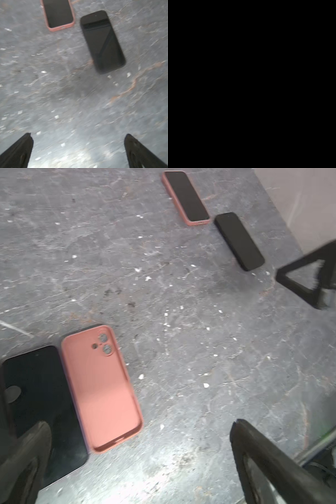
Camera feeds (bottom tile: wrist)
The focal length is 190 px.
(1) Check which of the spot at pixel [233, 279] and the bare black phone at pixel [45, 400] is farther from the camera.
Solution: spot at pixel [233, 279]
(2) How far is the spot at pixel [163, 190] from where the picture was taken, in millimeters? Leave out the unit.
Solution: 437
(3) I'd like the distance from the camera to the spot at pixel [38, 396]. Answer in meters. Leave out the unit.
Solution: 0.219
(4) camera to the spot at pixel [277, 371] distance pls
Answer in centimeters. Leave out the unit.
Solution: 39.9
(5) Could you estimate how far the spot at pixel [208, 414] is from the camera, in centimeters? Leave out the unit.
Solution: 31.0
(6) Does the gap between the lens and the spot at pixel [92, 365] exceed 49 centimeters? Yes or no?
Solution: No
